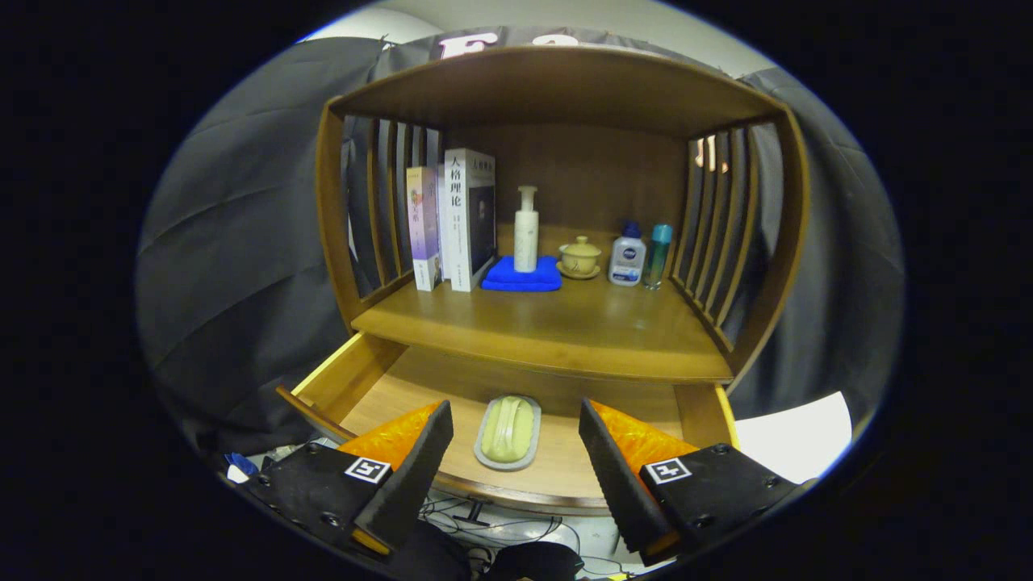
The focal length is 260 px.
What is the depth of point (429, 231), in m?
0.402
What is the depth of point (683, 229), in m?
0.453
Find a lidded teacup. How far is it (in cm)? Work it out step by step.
Pixel: (579, 257)
Opposite edges: (560, 256), (599, 259)
Size in pixels = √((599 - 560)² + (259 - 256)²) = 39 px
Physical size ≈ 7.4 cm
Depth = focal length × physical size / size in pixels = 260 × 7.4 / 39 = 49.3 cm
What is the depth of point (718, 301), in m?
0.331
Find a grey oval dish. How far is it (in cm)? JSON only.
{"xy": [481, 449], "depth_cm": 26.0}
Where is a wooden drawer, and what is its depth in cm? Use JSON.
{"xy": [355, 375], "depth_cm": 31.4}
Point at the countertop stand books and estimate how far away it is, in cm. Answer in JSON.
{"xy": [452, 218], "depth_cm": 38.3}
